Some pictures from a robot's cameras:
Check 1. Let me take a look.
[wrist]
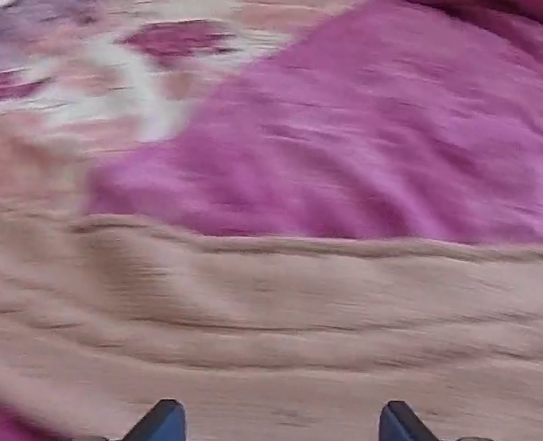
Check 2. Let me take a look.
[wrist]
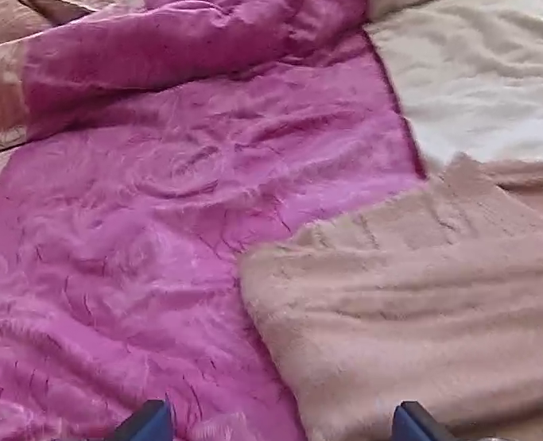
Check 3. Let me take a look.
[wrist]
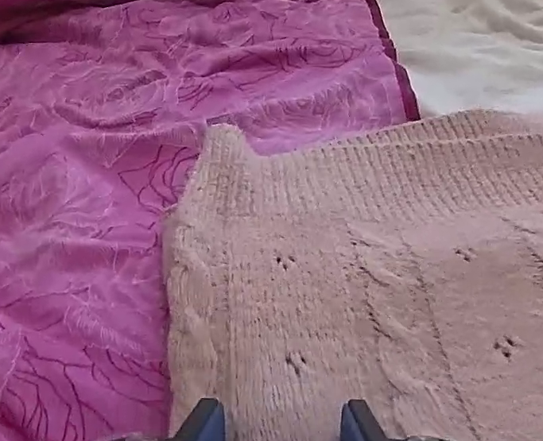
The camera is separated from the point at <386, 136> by 12.5 inches.
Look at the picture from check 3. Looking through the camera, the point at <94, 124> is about 14.5 inches away.
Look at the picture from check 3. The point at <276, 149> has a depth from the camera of 13.1 inches.
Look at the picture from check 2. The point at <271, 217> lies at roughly 17.0 inches from the camera.
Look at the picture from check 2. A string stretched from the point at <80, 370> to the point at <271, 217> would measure 7.0 inches.
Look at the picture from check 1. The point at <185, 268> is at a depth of 9.7 inches.
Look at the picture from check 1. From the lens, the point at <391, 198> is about 11.7 inches away.
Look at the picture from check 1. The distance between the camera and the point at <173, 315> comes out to 9.1 inches.
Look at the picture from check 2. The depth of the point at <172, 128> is 22.5 inches.
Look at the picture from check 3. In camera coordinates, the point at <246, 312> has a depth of 7.8 inches.
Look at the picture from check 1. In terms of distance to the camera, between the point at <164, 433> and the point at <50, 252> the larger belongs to the point at <50, 252>.
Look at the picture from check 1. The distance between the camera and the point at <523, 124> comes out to 15.2 inches.
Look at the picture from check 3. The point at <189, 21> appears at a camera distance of 18.2 inches.
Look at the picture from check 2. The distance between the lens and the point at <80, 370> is 12.8 inches.
